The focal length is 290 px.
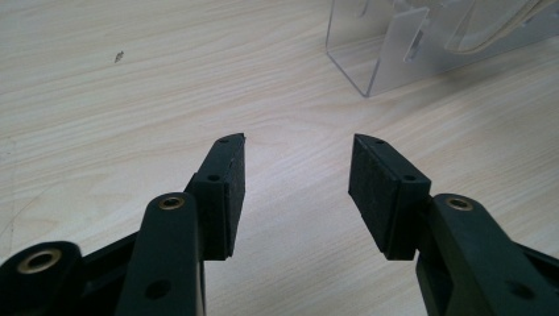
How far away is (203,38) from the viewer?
10.48 inches

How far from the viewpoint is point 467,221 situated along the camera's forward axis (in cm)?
6.6

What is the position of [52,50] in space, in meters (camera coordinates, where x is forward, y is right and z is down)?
(0.255, -0.204, -0.097)

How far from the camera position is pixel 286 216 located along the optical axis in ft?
0.56

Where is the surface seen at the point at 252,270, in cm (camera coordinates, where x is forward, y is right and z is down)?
(15.2, -1.4, 6.0)

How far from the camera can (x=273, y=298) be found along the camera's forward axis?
0.14 metres

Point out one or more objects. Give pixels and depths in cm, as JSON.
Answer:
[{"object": "rack", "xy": [388, 59], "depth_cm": 19.8}]

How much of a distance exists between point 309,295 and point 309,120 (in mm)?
118

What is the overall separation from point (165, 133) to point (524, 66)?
1.006 ft

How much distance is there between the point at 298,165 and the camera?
0.19 meters

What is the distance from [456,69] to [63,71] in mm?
336

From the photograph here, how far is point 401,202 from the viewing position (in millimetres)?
79

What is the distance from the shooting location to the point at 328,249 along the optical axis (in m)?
0.16

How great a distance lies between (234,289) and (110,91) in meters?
0.18

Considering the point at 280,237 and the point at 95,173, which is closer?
the point at 280,237

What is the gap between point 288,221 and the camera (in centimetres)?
16.8

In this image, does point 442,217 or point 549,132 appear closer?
point 442,217

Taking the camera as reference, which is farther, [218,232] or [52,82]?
[52,82]
